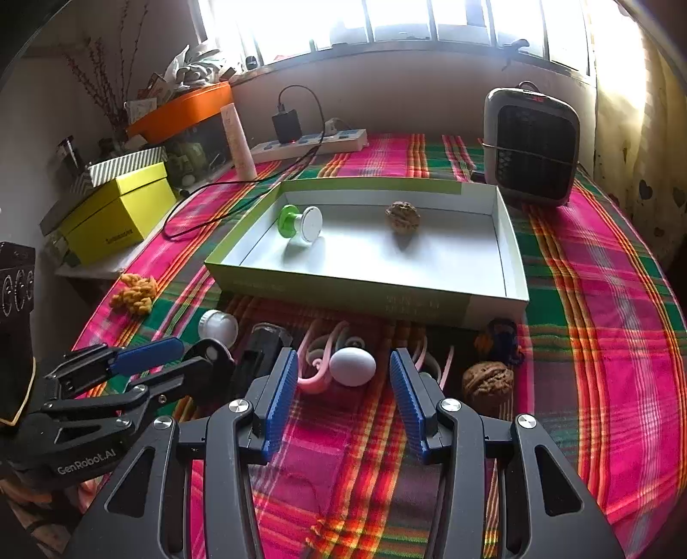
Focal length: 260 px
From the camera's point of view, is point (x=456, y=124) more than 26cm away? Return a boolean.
true

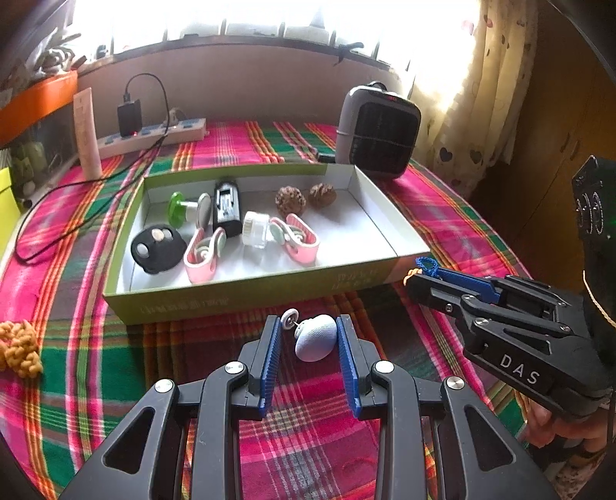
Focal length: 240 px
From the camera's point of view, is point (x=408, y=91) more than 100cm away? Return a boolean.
false

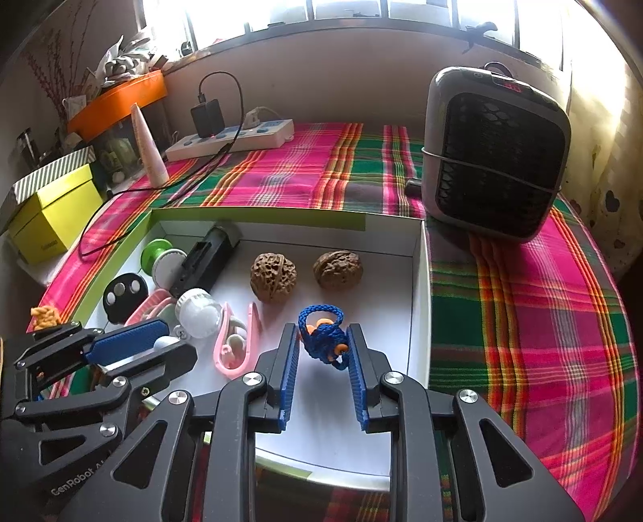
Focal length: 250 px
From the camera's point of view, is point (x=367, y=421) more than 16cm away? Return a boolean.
false

